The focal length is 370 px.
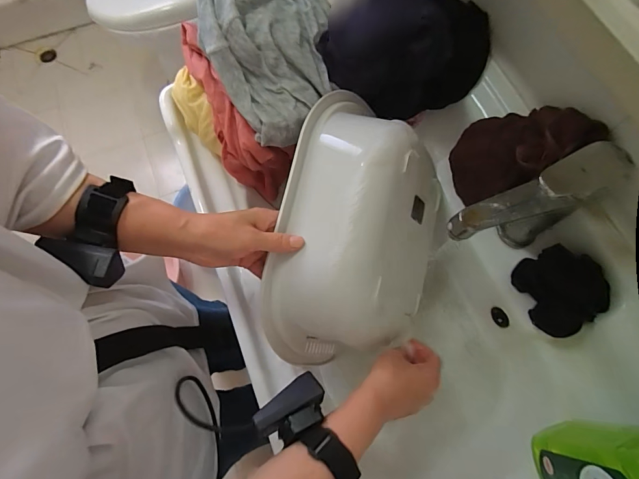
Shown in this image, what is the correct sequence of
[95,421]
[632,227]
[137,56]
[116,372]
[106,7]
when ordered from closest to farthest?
1. [95,421]
2. [116,372]
3. [632,227]
4. [106,7]
5. [137,56]

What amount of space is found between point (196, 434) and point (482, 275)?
443 mm

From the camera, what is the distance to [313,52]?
0.445 metres

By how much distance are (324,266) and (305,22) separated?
0.967 ft

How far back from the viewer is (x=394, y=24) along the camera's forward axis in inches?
16.94

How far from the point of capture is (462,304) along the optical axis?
552 mm

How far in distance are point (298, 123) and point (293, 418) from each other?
320 millimetres

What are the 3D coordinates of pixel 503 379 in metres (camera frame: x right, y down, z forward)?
(0.255, 0.194, 0.501)

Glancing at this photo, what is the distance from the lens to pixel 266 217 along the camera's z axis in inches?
15.55

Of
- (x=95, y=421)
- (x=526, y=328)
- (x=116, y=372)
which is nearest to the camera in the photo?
(x=95, y=421)

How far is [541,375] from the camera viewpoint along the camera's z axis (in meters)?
0.479

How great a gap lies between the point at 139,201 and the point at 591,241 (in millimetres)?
513

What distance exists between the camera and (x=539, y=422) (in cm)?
46.5

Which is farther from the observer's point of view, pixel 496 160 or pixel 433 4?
pixel 496 160

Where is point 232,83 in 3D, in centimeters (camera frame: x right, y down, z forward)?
(-10.5, -18.9, 44.6)

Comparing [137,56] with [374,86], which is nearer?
[374,86]

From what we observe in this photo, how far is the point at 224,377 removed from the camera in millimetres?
828

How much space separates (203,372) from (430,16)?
1.654ft

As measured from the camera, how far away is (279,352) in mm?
423

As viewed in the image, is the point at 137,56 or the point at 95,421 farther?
the point at 137,56

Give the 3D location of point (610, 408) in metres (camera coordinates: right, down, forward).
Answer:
(0.343, 0.199, 0.424)

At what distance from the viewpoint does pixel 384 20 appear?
1.422ft

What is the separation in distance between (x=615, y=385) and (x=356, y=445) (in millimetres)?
333
